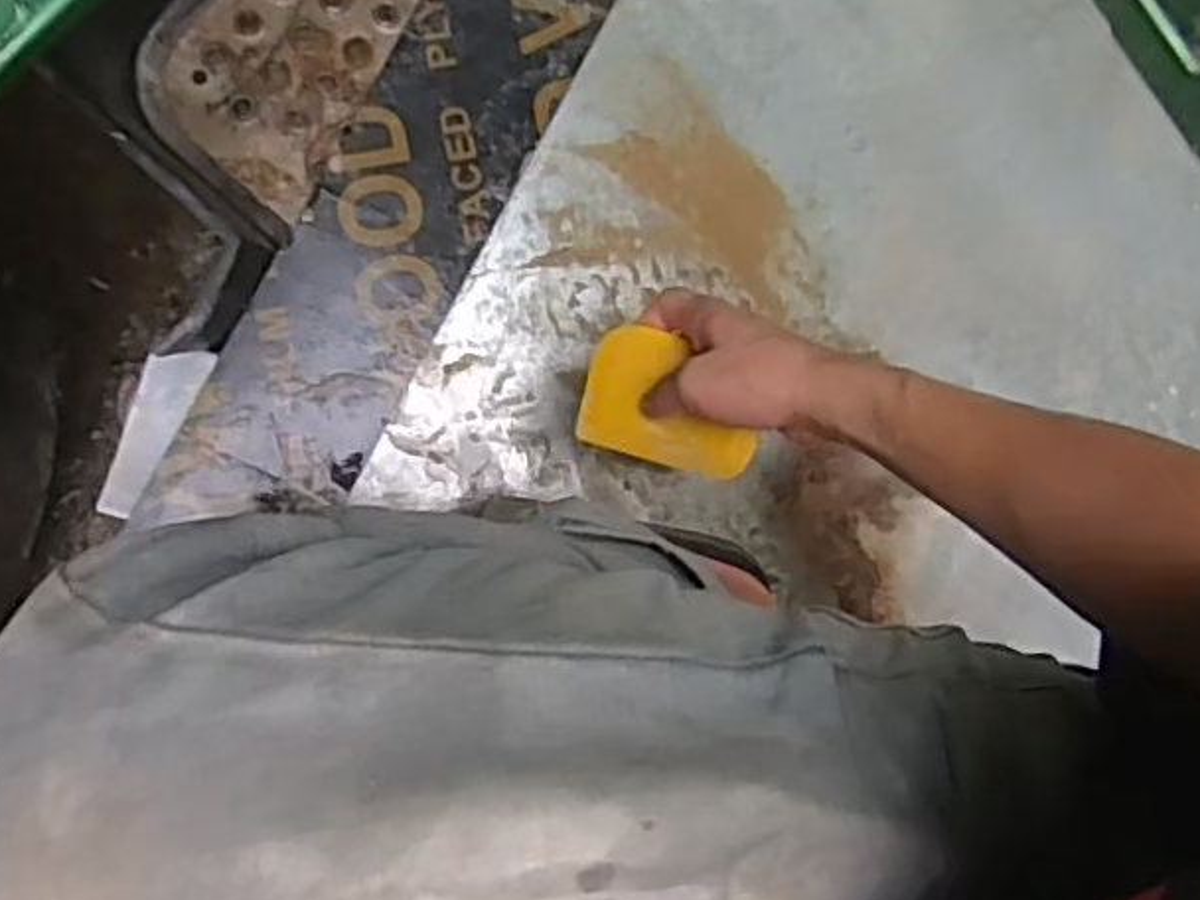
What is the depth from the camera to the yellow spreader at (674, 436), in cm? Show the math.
Opposite edges: (582, 390), (760, 440)
Real size across the line of sight ≈ 10.3 cm
Size in pixels = √((760 − 582)² + (440 − 390)²) = 185 px
Focal length ≈ 1100 px
Depth = focal length × real size / size in pixels = 1100 × 10.3 / 185 = 61.2 cm
